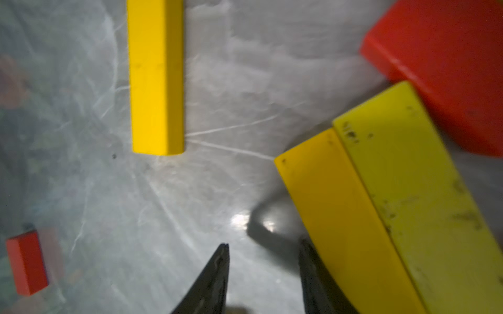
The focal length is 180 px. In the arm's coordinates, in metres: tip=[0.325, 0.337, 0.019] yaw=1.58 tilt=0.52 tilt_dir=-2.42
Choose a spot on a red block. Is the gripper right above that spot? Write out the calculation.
Red block: pixel (446, 68)
Spot straight below the gripper: (263, 244)
Offset right in the picture ≈ 0.070 m
Offset up in the picture ≈ 0.081 m
Picture right, in the arm's axes = (cos(yaw), sin(yaw)) = (cos(1.58), sin(1.58)) = (-0.009, 1.000)
Picture up, in the arm's axes = (-sin(yaw), cos(yaw)) = (-1.000, -0.009)
Move = offset right × picture right + offset up × picture up = 0.070 × (-0.009, 1.000) + 0.081 × (-1.000, -0.009) = (-0.082, 0.069) m
New position = tip + move = (0.325, 0.337) + (-0.082, 0.069) = (0.243, 0.406) m
Distance to move = √((-0.082)² + 0.069²) = 0.107 m
Lined up (within 0.02 m)? 0.107 ≥ 0.02, so no
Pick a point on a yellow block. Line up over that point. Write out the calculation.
Yellow block: pixel (394, 190)
Spot straight below the gripper: (263, 244)
Offset right in the picture ≈ 0.056 m
Offset up in the picture ≈ 0.040 m
Picture right, in the arm's axes = (cos(yaw), sin(yaw)) = (cos(1.58), sin(1.58)) = (-0.009, 1.000)
Picture up, in the arm's axes = (-sin(yaw), cos(yaw)) = (-1.000, -0.009)
Move = offset right × picture right + offset up × picture up = 0.056 × (-0.009, 1.000) + 0.040 × (-1.000, -0.009) = (-0.041, 0.056) m
New position = tip + move = (0.325, 0.337) + (-0.041, 0.056) = (0.284, 0.393) m
Distance to move = √((-0.041)² + 0.056²) = 0.069 m
Lined up before the move (within 0.02 m)? 0.069 ≥ 0.02, so no
